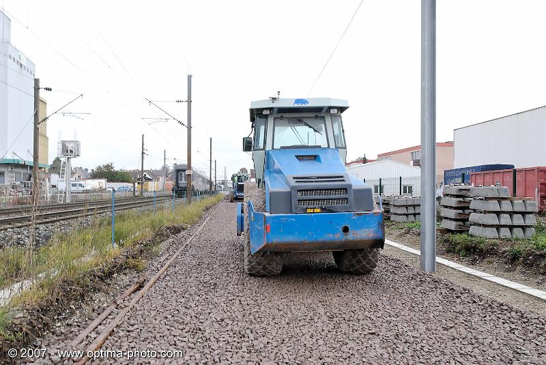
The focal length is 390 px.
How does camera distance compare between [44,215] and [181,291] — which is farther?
[44,215]

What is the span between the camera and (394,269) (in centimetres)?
725

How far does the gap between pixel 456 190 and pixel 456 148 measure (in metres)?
32.7

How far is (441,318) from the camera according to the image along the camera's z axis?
185 inches

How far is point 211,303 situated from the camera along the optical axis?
17.4 feet

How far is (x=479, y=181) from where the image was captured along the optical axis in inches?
835

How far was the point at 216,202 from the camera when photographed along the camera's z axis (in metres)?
39.7

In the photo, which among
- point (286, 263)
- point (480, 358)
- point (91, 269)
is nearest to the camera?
point (480, 358)

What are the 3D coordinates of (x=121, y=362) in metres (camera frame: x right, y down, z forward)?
(-1.38, 1.64, 3.58)

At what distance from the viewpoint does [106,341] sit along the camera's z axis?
13.2ft

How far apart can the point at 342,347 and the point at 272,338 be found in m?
0.73

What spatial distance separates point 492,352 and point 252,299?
9.39 feet

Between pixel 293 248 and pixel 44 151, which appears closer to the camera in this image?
pixel 293 248

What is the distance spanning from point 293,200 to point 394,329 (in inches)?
83.1

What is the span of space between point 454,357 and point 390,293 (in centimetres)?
204

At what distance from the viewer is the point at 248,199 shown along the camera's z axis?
20.8 feet

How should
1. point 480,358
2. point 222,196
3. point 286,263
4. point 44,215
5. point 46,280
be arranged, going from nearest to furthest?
point 480,358 < point 46,280 < point 286,263 < point 44,215 < point 222,196

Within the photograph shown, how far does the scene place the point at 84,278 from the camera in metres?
5.89

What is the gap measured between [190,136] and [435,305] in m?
21.7

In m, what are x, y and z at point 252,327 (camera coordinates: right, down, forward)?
(-0.22, 1.62, 4.40)

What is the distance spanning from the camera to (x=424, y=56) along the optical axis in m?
7.24

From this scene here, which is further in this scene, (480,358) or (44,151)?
(44,151)

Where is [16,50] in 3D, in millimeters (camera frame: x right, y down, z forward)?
(-32656, -16740, 50062)
